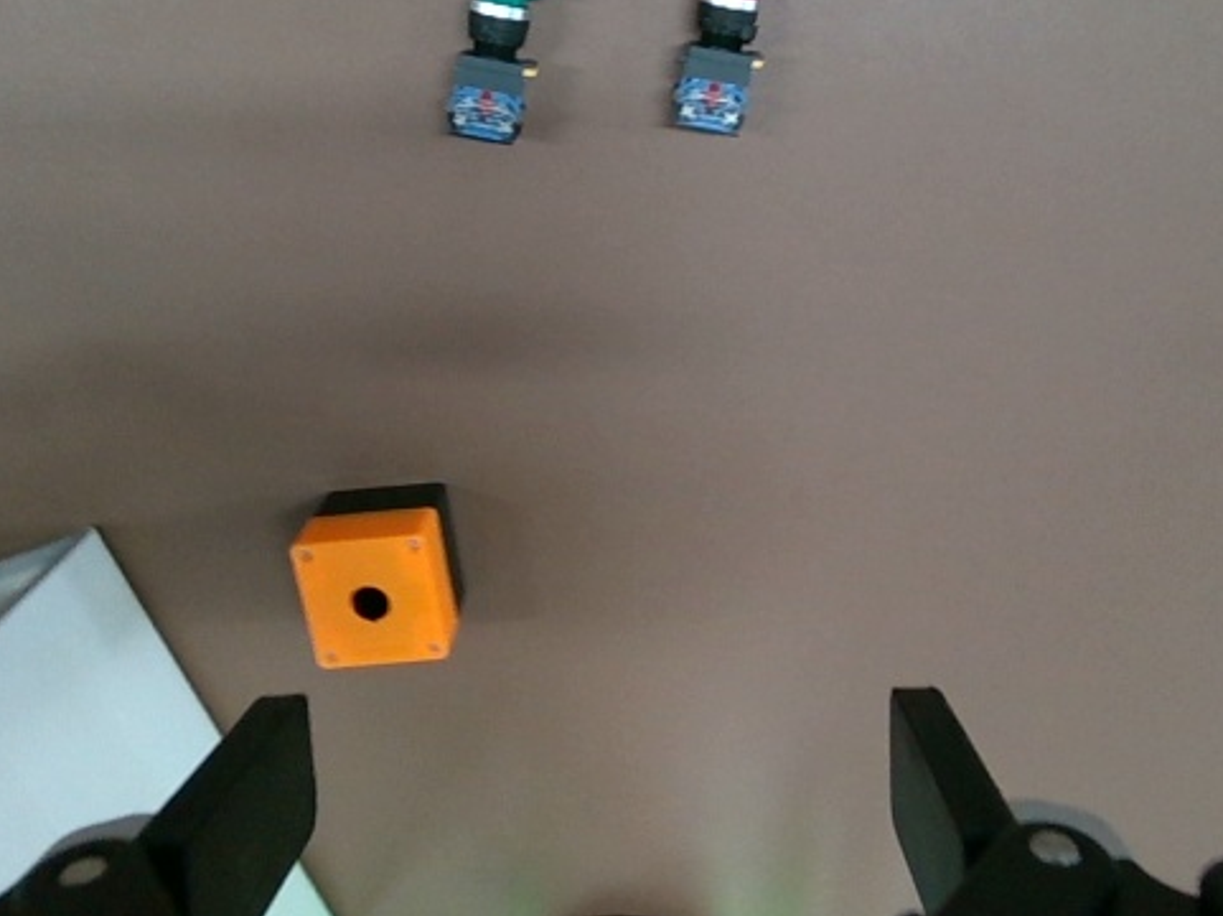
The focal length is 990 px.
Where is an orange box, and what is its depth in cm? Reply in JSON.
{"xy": [375, 583], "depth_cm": 52.6}
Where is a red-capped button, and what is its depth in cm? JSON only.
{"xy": [718, 47], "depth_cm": 48.0}
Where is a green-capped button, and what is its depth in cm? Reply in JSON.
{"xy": [502, 52], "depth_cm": 48.4}
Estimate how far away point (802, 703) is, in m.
0.63
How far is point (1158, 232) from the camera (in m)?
0.54
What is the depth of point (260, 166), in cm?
51.5
